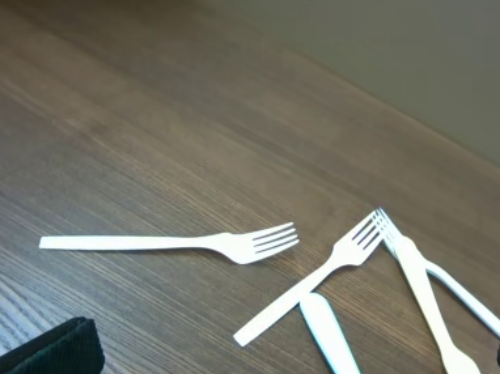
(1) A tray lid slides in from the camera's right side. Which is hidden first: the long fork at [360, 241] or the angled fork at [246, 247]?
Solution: The long fork.
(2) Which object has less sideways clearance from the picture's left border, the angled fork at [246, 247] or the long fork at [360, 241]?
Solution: The angled fork.
